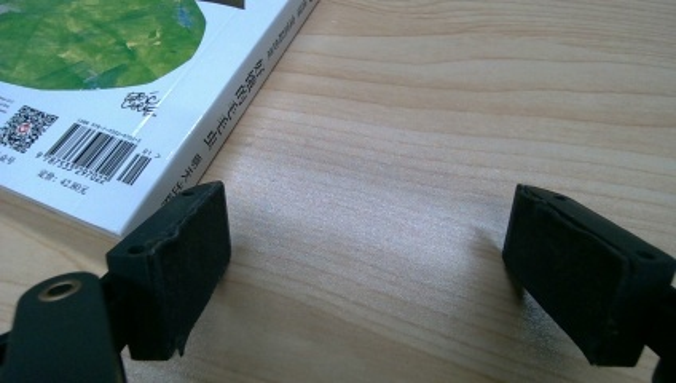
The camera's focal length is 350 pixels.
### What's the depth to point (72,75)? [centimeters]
about 11.5 centimeters

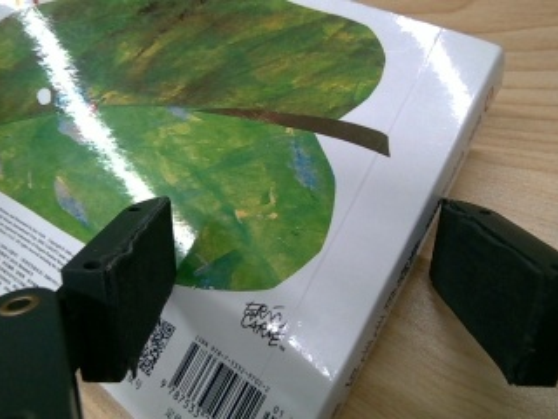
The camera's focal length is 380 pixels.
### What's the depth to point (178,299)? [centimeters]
about 8.9 centimeters

